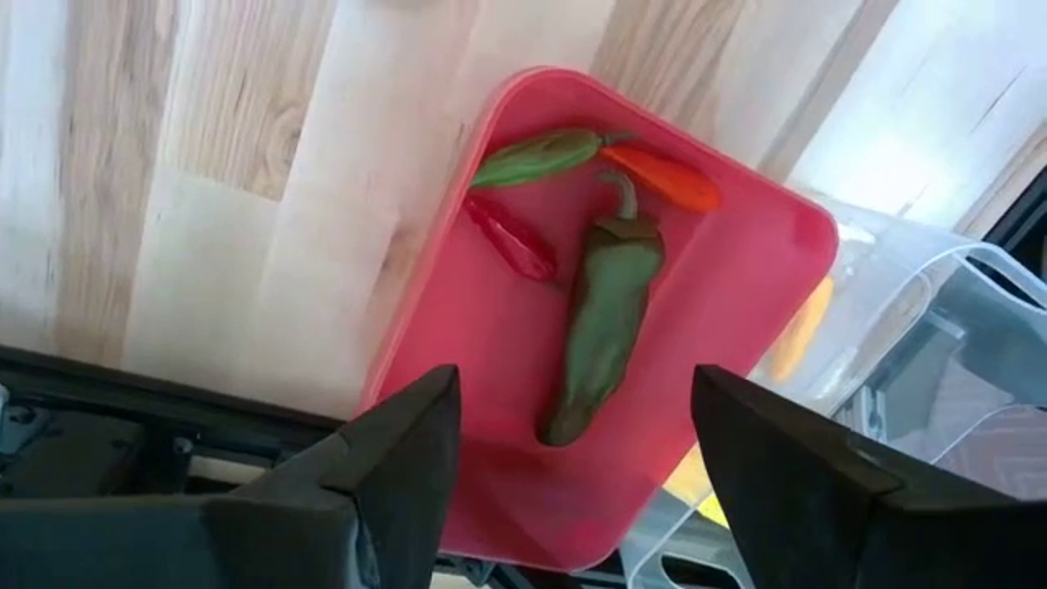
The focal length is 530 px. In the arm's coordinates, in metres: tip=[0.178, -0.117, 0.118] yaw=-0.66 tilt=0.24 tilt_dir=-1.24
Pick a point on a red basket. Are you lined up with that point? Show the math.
Red basket: pixel (475, 342)
Going straight down, the gripper lands at: (495, 213)
Gap right in the image ≈ -0.010 m
Gap up in the image ≈ -0.065 m
Image right, in the arm's axes = (cos(yaw), sin(yaw)) = (cos(-0.66), sin(-0.66)) = (0.790, -0.613)
Image up, in the arm's axes = (-sin(yaw), cos(yaw)) = (0.613, 0.790)
Move = gap right × image right + gap up × image up = -0.010 × (0.790, -0.613) + (-0.065) × (0.613, 0.790) = (-0.048, -0.045) m
Goal = tip + move = (0.178, -0.117) + (-0.048, -0.045) = (0.130, -0.162) m
Distance to move = √((-0.048)² + (-0.045)²) = 0.066 m
Lined up (within 0.02 m)? 0.066 ≥ 0.02, so no
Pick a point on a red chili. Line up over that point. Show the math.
Red chili: pixel (511, 242)
Going straight down, the gripper lands at: (495, 213)
Gap right in the image ≈ 0.006 m
Gap up in the image ≈ -0.012 m
Image right, in the arm's axes = (cos(yaw), sin(yaw)) = (cos(-0.66), sin(-0.66)) = (0.790, -0.613)
Image up, in the arm's axes = (-sin(yaw), cos(yaw)) = (0.613, 0.790)
Move = gap right × image right + gap up × image up = 0.006 × (0.790, -0.613) + (-0.012) × (0.613, 0.790) = (-0.003, -0.013) m
Goal = tip + move = (0.178, -0.117) + (-0.003, -0.013) = (0.175, -0.130) m
Distance to move = √((-0.003)² + (-0.013)²) = 0.013 m
Already lined up (within 0.02 m)? 0.013 < 0.02, so yes
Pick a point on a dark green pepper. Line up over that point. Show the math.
Dark green pepper: pixel (597, 328)
Going straight down, the gripper lands at: (495, 213)
Gap right in the image ≈ 0.037 m
Gap up in the image ≈ -0.042 m
Image right, in the arm's axes = (cos(yaw), sin(yaw)) = (cos(-0.66), sin(-0.66)) = (0.790, -0.613)
Image up, in the arm's axes = (-sin(yaw), cos(yaw)) = (0.613, 0.790)
Move = gap right × image right + gap up × image up = 0.037 × (0.790, -0.613) + (-0.042) × (0.613, 0.790) = (0.003, -0.056) m
Goal = tip + move = (0.178, -0.117) + (0.003, -0.056) = (0.181, -0.173) m
Distance to move = √(0.003² + (-0.056)²) = 0.056 m
Already lined up (within 0.02 m)? 0.056 ≥ 0.02, so no
